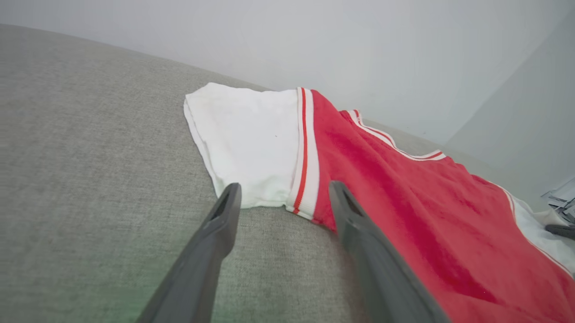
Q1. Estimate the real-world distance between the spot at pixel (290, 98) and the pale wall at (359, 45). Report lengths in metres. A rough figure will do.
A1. 0.29

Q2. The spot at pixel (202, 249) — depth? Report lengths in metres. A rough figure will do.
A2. 0.07

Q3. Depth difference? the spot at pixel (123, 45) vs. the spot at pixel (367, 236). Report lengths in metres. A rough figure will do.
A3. 0.30

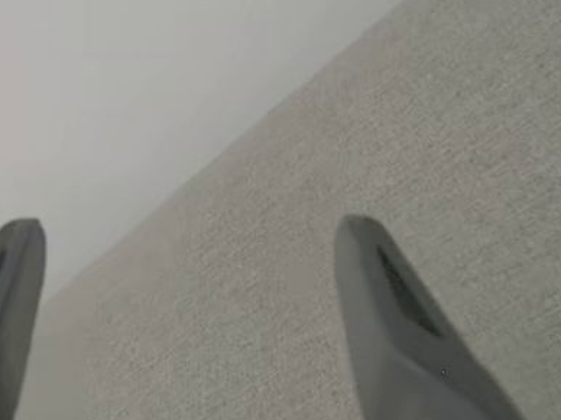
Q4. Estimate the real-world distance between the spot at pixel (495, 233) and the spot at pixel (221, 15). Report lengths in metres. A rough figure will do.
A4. 0.35

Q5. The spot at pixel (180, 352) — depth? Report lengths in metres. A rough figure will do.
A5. 0.34

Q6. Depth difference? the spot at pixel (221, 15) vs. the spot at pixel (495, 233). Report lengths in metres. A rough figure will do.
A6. 0.29

